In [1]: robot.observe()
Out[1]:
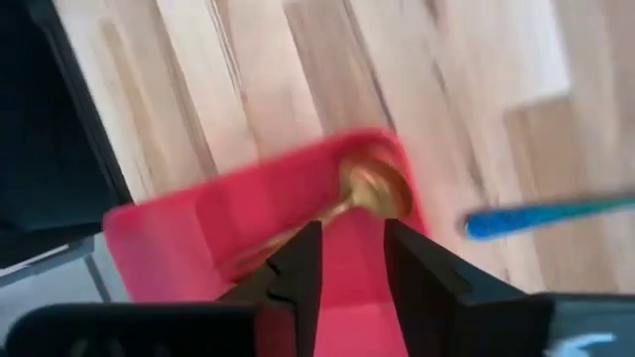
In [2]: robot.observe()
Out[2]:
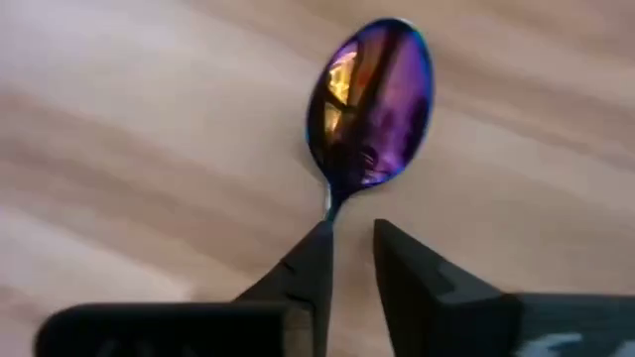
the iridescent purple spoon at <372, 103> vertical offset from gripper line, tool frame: up by 0.04 m
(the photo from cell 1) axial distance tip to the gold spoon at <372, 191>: 0.08 m
